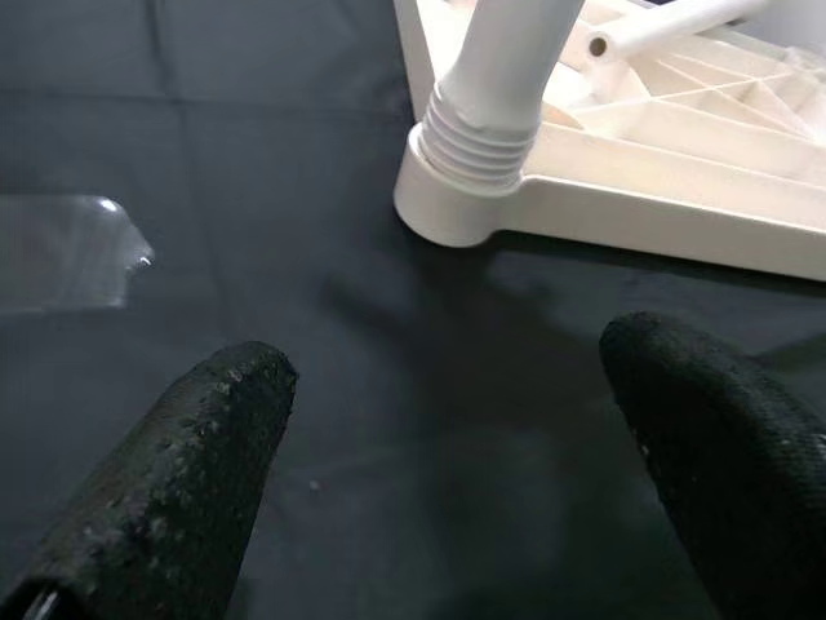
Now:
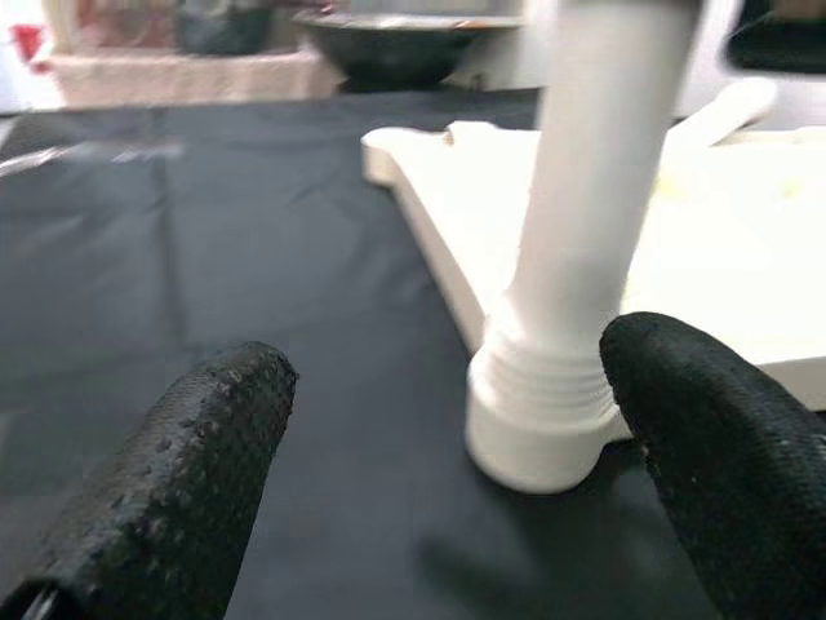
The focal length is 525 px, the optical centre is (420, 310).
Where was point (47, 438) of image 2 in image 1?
[45, 156]
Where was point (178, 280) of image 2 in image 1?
[166, 29]
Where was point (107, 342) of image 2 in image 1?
[94, 76]
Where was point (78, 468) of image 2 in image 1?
[83, 190]
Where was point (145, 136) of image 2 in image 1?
out of view
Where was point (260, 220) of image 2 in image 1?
out of view
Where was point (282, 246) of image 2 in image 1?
[276, 20]
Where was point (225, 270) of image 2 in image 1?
[216, 31]
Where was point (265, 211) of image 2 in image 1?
out of view
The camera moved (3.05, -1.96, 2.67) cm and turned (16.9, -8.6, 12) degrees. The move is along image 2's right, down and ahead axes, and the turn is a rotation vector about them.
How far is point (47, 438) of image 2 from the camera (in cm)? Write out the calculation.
In image 1: (45, 156)
Lens distortion: small
With the camera's turn undone = (45, 156) rotated by (-16.9, 8.6, -12) degrees = (153, 385)
Disparity in x = 153 - 47 = 106 px
Pixels from centre = 153 - 420 = -267 px
Depth = (focal length · move right - pixels from centre · move ahead) / disparity = (525 · 3.05 - (-267) · 2.67) / 106 = (1601.25 - (-712.89)) / 106 = 2314.14 / 106 = 21.8 cm
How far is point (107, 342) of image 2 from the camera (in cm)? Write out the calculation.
In image 1: (94, 76)
Lens distortion: small
With the camera's turn undone = (94, 76) rotated by (-16.9, 8.6, -12) degrees = (190, 308)
Disparity in x = 190 - 107 = 83 px
Pixels from centre = 190 - 420 = -230 px
Depth = (focal length · move right - pixels from centre · move ahead) / disparity = (525 · 3.05 - (-230) · 2.67) / 83 = (1601.25 - (-614.1)) / 83 = 2215.35 / 83 = 26.7 cm
